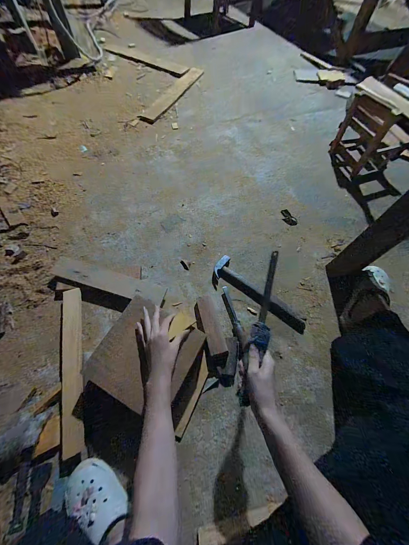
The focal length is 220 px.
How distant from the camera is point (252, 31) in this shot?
72.04 inches

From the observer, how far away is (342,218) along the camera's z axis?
0.91 metres

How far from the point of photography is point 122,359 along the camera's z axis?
55.0 centimetres

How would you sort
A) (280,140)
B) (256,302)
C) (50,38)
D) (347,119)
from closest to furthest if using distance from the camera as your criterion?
(256,302)
(347,119)
(280,140)
(50,38)

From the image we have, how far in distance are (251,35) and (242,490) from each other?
2.83 metres

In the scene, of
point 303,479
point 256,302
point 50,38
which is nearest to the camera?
point 303,479

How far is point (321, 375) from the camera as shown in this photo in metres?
0.64

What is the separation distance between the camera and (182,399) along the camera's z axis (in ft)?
1.94

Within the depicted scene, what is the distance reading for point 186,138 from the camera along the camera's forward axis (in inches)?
43.88

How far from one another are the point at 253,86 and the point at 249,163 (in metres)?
0.92

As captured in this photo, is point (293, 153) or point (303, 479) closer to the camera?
point (303, 479)

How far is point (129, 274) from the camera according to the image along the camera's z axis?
0.75 m

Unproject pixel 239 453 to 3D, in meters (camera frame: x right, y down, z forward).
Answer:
(0.086, 0.437, 0.549)

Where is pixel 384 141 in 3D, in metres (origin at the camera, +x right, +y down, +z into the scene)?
(0.807, -0.587, 0.965)

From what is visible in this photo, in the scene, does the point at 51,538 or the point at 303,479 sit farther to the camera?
the point at 51,538

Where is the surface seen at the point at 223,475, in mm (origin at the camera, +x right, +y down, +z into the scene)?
(45, 467, 526)

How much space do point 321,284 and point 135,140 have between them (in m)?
1.07

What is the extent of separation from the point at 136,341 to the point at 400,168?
1.54m

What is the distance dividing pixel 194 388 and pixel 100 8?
284.4 cm

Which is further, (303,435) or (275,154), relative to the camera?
(275,154)

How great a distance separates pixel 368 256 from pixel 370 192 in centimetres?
48.5

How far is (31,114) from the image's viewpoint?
3.873 feet

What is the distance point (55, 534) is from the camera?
45.9 centimetres
